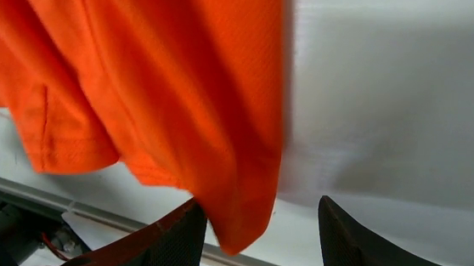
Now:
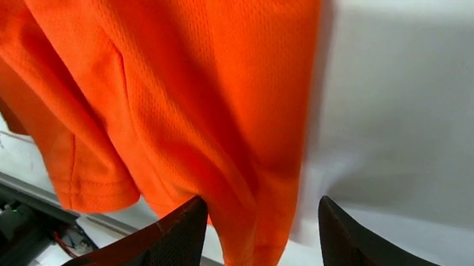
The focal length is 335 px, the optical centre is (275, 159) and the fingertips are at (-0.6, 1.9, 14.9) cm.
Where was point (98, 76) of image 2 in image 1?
[62, 12]
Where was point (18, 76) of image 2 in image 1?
out of view
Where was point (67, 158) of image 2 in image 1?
[39, 117]
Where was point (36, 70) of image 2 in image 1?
[2, 9]
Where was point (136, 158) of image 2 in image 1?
[110, 106]
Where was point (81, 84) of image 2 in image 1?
[48, 26]
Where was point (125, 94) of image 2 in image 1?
[90, 32]
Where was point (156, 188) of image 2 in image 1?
[136, 144]
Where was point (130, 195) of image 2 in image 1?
[107, 154]
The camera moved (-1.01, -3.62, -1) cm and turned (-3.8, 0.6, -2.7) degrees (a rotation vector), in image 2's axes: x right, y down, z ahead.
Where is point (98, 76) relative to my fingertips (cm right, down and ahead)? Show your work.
Match in image 1: (62, 12)
Lens distortion: small
Without the rotation = (62, 12) rotated by (3.8, -0.6, 2.7) degrees = (58, -27)
Shift in y = -27 - 76 = -103 px
Pixels from centre = -27 - 159 = -186 px
Depth = (focal length · move down - pixels from centre · move ahead) / shift = (335 · (-3.62) - (-186) · (-1)) / (-103) = (-1212.7 - 186) / (-103) = -1398.7 / (-103) = 13.6 cm
Right of the camera = (x - centre x) · depth / focal length = (98 - 275) · 13.6 / 335 = -7.2 cm
Down from the camera = (y - centre y) · depth / focal length = (76 - 159) · 13.6 / 335 = -3.4 cm
From the fingertips = (right, down, depth) - fingertips = (-7.2, -3.4, 13.6) - (-0.6, 1.9, 14.9) = (-6.6, -5.3, -1.3) cm
Between the fingers? no
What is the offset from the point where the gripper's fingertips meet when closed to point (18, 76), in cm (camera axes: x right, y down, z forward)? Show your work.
Match in image 1: out of view, so can't triangulate
Depth ≈ 15.5 cm
Right of the camera ≈ -12.1 cm
Down from the camera ≈ -3.9 cm
From the fingertips = (right, down, depth) - fingertips = (-12.1, -3.9, 15.5) - (-0.6, 1.9, 14.9) = (-11.5, -5.8, 0.6) cm
Between the fingers? no
